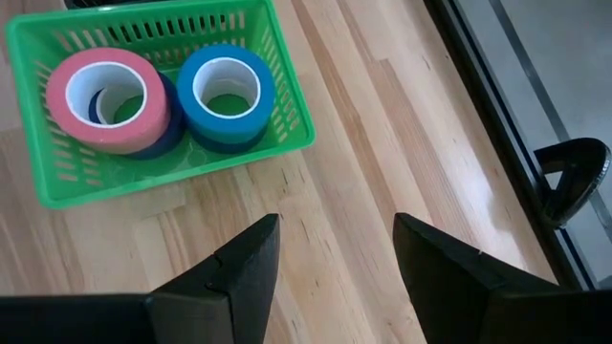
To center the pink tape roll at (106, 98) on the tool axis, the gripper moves 0.145m to the left and 0.031m up.
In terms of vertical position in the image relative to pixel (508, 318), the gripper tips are further up.
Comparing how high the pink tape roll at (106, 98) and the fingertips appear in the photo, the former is higher.
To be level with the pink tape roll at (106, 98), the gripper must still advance 0.109m.
